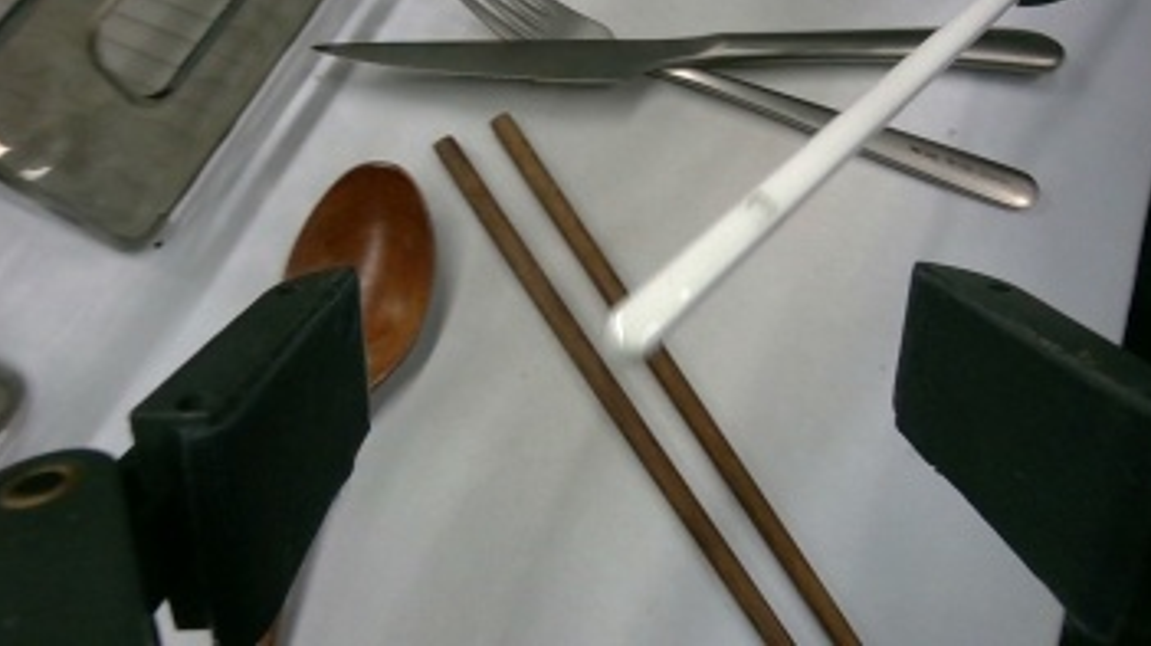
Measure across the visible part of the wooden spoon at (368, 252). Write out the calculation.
Physical span ≈ 4.6 cm
Edge pixels: (325, 193), (422, 325)
Span in the image = √((422 − 325)² + (325 − 193)²) = 164 px
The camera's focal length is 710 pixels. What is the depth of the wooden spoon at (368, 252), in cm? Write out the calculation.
Depth = focal length × physical span / span in the image = 710 × 4.6 / 164 = 19.9 cm
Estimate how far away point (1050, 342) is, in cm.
7.4
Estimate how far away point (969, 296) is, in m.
0.085
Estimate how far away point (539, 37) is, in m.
0.229
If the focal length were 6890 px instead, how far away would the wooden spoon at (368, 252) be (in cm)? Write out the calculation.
Depth = focal length × physical span / span in the image = 6890 × 4.6 / 164 = 193.3 cm
